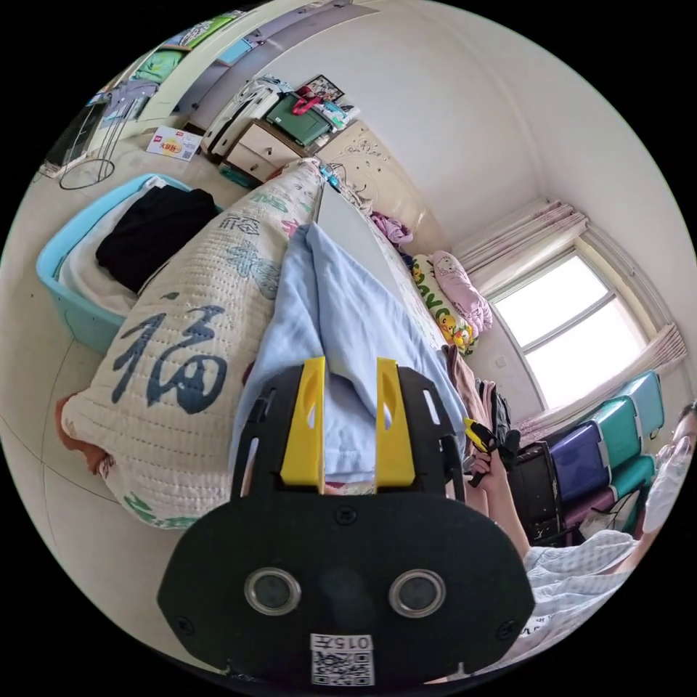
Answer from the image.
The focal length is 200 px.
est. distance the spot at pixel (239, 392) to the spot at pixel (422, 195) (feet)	8.5
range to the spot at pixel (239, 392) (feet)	0.4
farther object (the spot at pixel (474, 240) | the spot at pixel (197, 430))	spot at pixel (474, 240)
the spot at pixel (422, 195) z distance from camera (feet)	5.8
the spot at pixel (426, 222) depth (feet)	6.7
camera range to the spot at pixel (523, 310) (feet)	5.8
